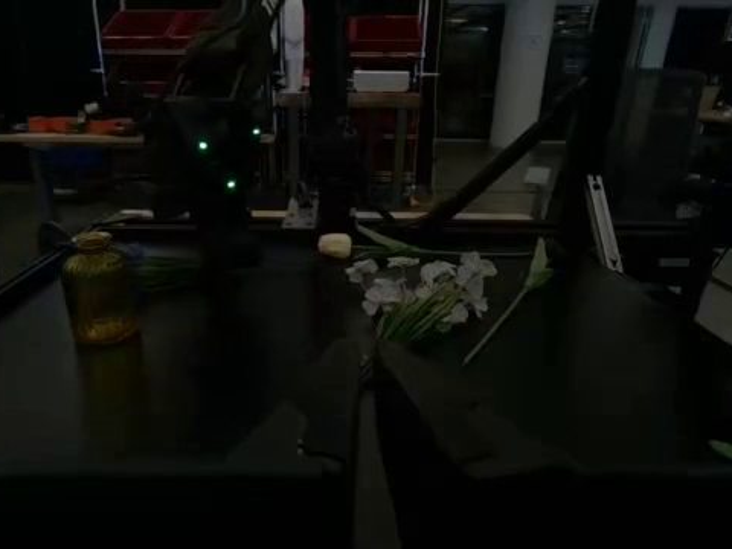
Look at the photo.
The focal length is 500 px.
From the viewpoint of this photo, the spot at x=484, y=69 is 452.8 cm away.
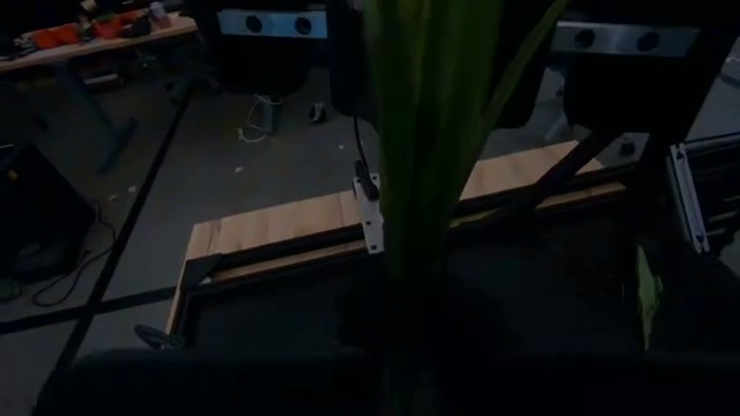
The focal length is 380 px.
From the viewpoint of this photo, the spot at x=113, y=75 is 352.6 cm away.
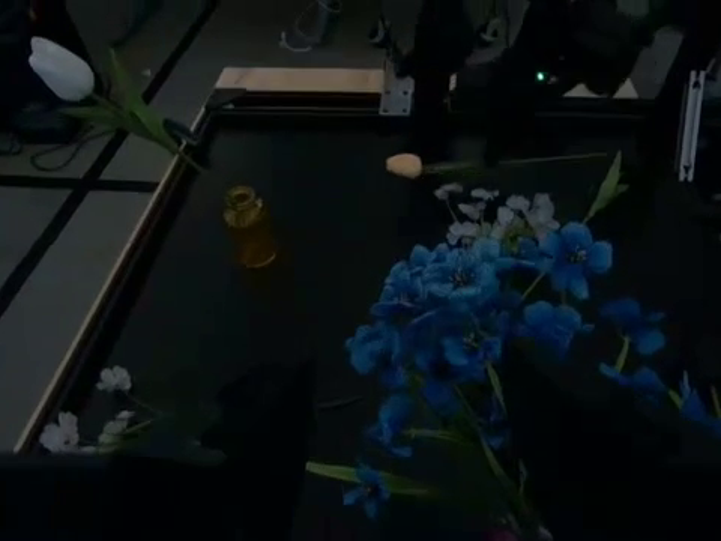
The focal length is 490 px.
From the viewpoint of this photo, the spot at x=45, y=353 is 153.4 cm away.
